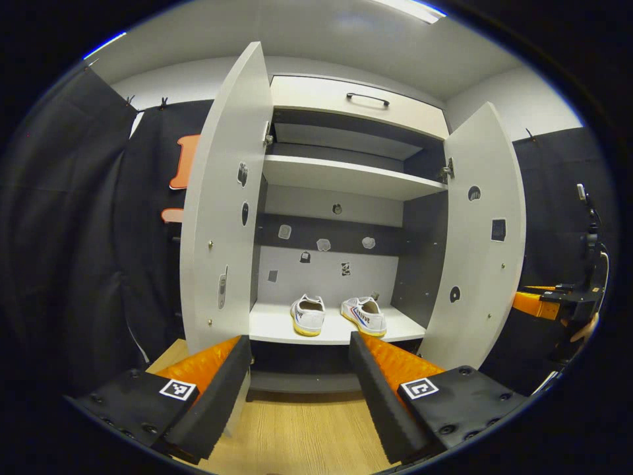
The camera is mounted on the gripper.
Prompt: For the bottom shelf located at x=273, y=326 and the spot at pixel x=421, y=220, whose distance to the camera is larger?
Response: The spot at pixel x=421, y=220.

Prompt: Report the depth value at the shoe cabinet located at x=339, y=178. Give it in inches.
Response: ~23.0in.

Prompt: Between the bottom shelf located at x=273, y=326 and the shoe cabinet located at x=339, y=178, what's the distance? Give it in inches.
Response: ~19.8in.

